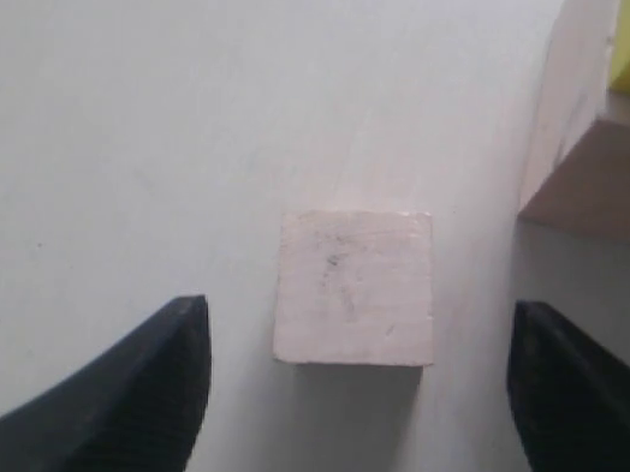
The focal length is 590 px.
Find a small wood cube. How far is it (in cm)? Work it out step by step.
Pixel: (355, 268)
Opposite edges: (278, 286), (430, 289)
Size in pixels = sqrt((430 - 278)**2 + (289 - 286)**2) = 152 px
Real size ~ 3.9 cm
Distance from the camera = focal length * real size / size in pixels = 590 * 3.9 / 152 = 15.1 cm
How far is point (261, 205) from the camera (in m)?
0.201
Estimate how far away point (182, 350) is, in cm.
10.1
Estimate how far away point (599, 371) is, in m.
0.089
